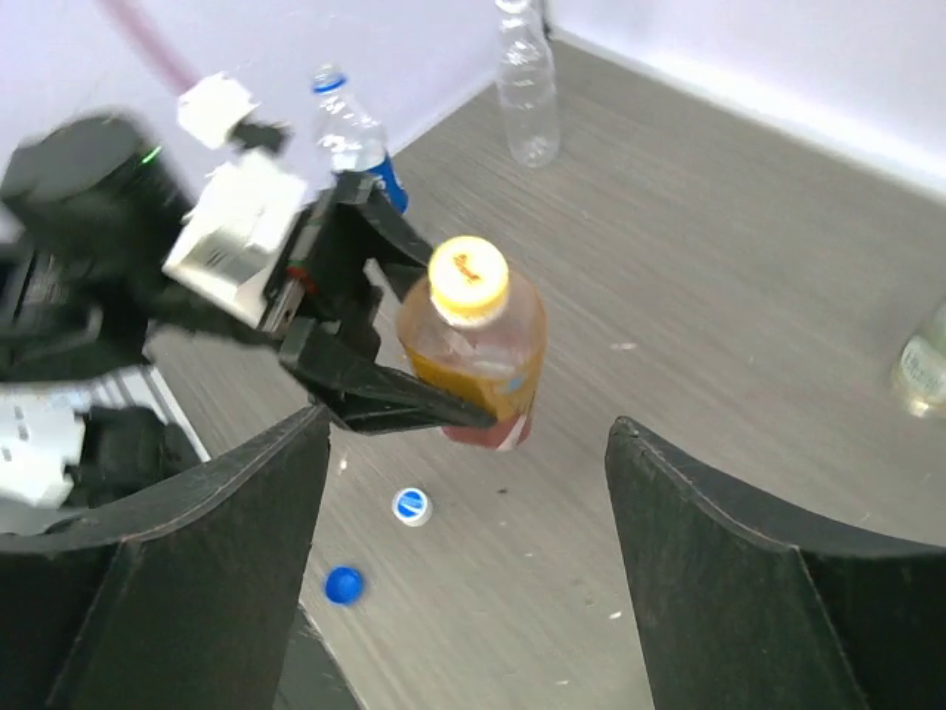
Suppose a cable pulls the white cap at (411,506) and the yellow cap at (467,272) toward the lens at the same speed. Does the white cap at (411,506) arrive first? no
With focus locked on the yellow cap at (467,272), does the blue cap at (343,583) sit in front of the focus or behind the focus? behind the focus
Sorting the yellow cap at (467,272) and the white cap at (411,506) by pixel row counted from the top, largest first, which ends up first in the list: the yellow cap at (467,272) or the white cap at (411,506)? the white cap
